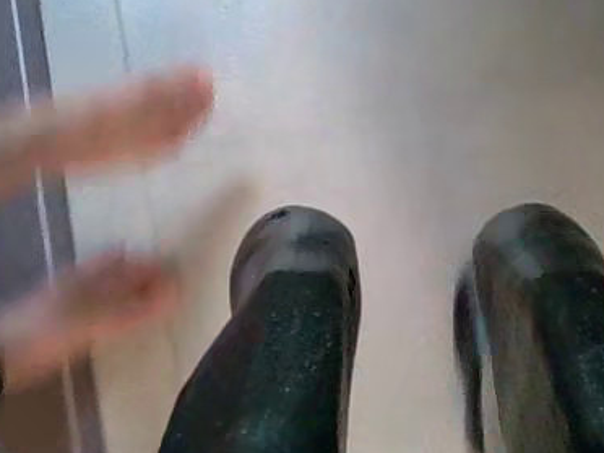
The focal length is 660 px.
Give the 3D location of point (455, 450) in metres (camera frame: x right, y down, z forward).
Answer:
(0.138, 0.201, 0.586)

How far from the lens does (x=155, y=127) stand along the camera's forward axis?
0.566 metres

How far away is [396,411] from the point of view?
0.599 meters

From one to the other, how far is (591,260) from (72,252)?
0.664 meters

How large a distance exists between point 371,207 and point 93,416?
331mm

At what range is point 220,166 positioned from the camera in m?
0.674

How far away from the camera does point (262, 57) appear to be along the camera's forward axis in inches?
26.90

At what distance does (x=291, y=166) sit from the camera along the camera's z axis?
66.0 centimetres

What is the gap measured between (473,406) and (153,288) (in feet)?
1.058

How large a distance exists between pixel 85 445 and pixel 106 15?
0.439 metres

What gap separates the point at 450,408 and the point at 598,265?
0.546 m

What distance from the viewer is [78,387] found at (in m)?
0.661

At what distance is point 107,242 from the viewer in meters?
0.681

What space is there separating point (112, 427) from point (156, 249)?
0.173 m

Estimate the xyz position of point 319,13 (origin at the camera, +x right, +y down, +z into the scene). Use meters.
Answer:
(0.018, -0.220, 0.678)

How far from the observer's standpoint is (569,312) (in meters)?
0.065

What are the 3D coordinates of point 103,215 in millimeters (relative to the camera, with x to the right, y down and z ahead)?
(-197, -12, 687)

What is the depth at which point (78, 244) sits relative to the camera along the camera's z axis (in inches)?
27.04
